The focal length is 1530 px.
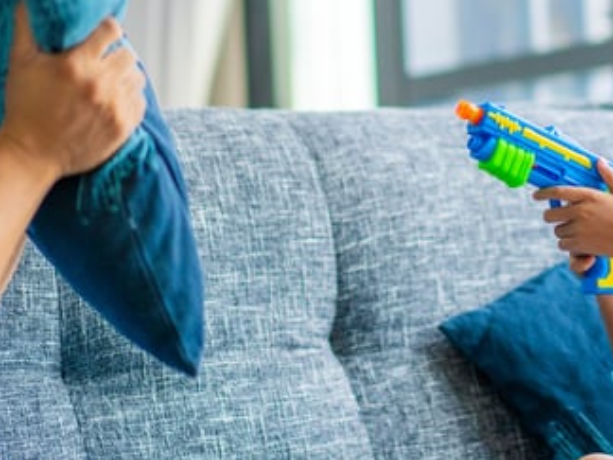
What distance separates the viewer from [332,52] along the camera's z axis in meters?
4.48

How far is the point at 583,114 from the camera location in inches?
83.4

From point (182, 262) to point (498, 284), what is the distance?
813 millimetres

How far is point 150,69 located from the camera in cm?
462

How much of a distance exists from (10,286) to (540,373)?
627 millimetres

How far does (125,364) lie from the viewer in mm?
1672

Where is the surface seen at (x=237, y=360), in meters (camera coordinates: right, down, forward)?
(-0.08, 0.14, 1.72)

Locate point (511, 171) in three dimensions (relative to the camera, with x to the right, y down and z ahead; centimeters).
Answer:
(21, -6, 153)

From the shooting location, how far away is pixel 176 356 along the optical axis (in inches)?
47.6

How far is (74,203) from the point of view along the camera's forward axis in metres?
1.14

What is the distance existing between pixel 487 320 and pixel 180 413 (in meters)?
0.41

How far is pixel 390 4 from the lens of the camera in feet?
14.3

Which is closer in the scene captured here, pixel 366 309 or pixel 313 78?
pixel 366 309

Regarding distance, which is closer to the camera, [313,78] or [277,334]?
[277,334]

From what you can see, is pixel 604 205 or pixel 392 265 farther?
pixel 392 265

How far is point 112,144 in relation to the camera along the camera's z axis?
1099mm

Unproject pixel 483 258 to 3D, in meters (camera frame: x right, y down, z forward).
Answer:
(0.22, 0.04, 1.93)

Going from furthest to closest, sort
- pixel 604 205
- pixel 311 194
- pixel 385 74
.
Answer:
pixel 385 74
pixel 311 194
pixel 604 205

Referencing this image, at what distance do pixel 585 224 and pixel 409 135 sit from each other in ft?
1.50

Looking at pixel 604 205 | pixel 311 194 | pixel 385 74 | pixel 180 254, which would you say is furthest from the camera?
pixel 385 74

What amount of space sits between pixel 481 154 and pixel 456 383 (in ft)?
1.37

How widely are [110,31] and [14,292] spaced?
1.93 feet

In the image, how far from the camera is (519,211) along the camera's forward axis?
1991 millimetres
